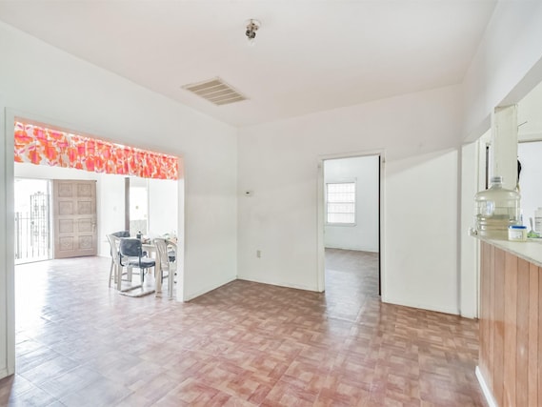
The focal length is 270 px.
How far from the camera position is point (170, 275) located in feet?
12.8

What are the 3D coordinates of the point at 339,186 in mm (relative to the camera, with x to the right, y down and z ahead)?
(2001, -504, 8037)

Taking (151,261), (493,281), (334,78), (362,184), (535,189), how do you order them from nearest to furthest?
(493,281) → (334,78) → (151,261) → (535,189) → (362,184)

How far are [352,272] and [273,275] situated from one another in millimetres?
1780

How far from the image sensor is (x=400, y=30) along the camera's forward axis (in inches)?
85.9

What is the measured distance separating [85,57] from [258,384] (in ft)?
10.5

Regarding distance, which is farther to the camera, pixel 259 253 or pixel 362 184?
pixel 362 184

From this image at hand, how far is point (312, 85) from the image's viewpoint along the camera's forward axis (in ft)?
10.3

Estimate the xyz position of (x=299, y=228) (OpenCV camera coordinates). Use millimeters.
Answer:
(443, 395, 4297)

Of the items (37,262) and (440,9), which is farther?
(37,262)

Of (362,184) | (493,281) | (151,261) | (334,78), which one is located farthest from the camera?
(362,184)

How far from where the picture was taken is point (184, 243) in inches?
146

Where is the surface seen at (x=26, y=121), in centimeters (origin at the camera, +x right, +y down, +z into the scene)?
(-206, -69, 216)

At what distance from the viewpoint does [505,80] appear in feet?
6.07

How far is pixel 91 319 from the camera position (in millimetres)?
3052

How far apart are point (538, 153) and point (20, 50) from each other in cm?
755

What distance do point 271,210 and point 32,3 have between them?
3531mm

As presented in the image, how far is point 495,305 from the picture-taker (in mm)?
1811

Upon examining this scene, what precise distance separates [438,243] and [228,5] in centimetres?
340

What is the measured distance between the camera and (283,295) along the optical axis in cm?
397

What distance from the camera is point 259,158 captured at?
462 centimetres

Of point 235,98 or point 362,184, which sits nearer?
point 235,98

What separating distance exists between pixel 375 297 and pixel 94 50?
4.37m
